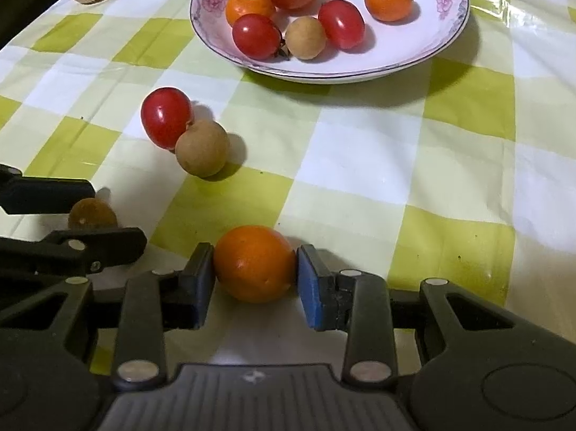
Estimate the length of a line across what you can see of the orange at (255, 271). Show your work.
Physical span ≈ 2.8 cm
Endpoints: (255, 225), (255, 304)
Span in pixels = 304 − 225 = 79 px
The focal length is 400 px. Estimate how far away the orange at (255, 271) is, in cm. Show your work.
Depth = focal length × physical span / span in pixels = 400 × 2.8 / 79 = 14.2 cm
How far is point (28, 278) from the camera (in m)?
0.107
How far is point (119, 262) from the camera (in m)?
0.170
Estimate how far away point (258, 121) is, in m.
0.224
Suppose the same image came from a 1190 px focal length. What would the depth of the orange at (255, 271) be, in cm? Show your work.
Depth = focal length × physical span / span in pixels = 1190 × 2.8 / 79 = 42.2 cm
